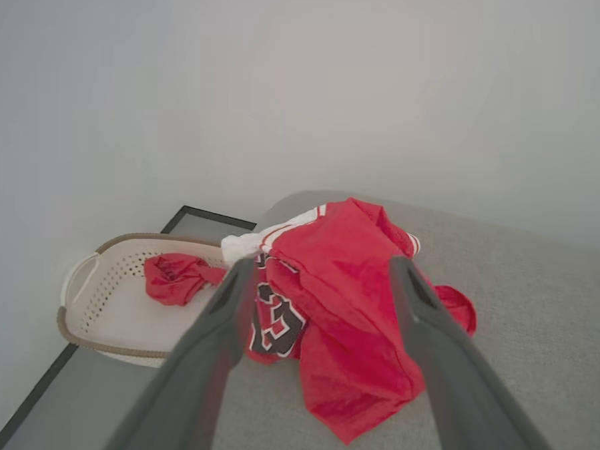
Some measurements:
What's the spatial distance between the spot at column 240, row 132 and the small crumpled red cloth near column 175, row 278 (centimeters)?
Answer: About 31.8 cm.
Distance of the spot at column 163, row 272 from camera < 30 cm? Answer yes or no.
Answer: no
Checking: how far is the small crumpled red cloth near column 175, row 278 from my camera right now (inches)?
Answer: Its depth is about 26.0 in.
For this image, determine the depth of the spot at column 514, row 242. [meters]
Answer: That's 0.400 m.
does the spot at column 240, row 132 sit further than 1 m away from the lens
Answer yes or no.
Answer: no
